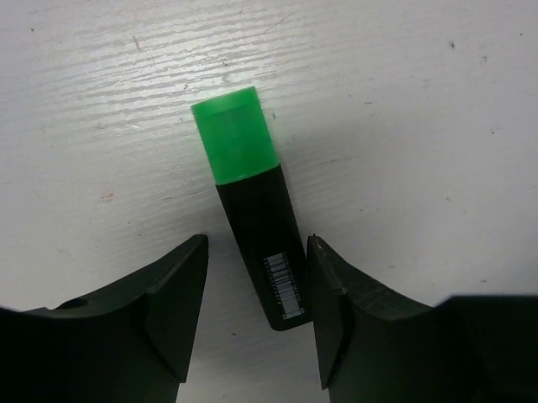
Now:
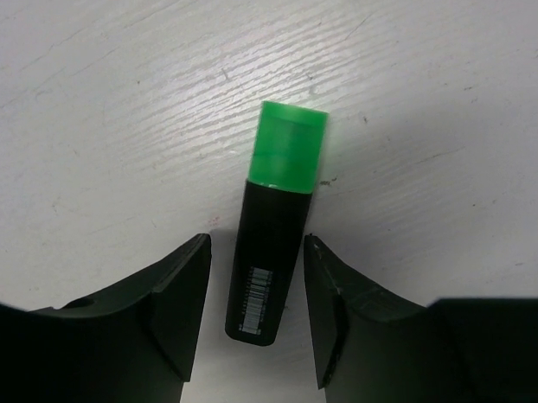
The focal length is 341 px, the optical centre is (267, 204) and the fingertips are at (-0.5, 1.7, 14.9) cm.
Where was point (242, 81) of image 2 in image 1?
[154, 54]
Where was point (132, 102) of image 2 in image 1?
[22, 51]
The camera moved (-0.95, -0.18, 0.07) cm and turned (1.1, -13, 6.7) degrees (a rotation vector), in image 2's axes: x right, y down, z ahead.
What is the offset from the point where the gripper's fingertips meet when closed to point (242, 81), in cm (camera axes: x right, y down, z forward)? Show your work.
Match in image 1: (154, 54)
Lens distortion: small
Corrected for the turn = (154, 54) rotated by (-1.1, 13, -6.7) degrees = (220, 78)
Disparity in x = 220 − 242 = -22 px
Pixels from centre = 220 − 267 = -47 px
Depth = (focal length × move right − pixels from centre × move ahead) ÷ disparity = (341 × (-0.95) − (-47) × 0.07) ÷ (-22) = (-323.95 − (-3.29)) ÷ (-22) = -320.66 ÷ (-22) = 14.6 cm
Right of the camera = (x − centre x) × depth ÷ focal length = (242 − 267) × 14.6 ÷ 341 = -1.1 cm
Down from the camera = (y − centre y) × depth ÷ focal length = (81 − 204) × 14.6 ÷ 341 = -5.3 cm
From the fingertips = (right, down, depth) − fingertips = (-1.1, -5.3, 14.6) − (-0.5, 1.7, 14.9) = (-0.6, -7.0, -0.3) cm
Would closing now pinch that exact spot? no
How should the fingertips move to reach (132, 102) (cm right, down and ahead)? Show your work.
Match in image 1: (22, 51)
Lens distortion: small, but the parallax is too slight for a reliable depth
Depth ≈ 14.6 cm
Right of the camera = (x − centre x) × depth ÷ focal length = (132 − 267) × 14.6 ÷ 341 = -5.8 cm
Down from the camera = (y − centre y) × depth ÷ focal length = (102 − 204) × 14.6 ÷ 341 = -4.4 cm
From the fingertips = (right, down, depth) − fingertips = (-5.8, -4.4, 14.6) − (-0.5, 1.7, 14.9) = (-5.3, -6.1, -0.3) cm
Would closing now pinch that exact spot? no
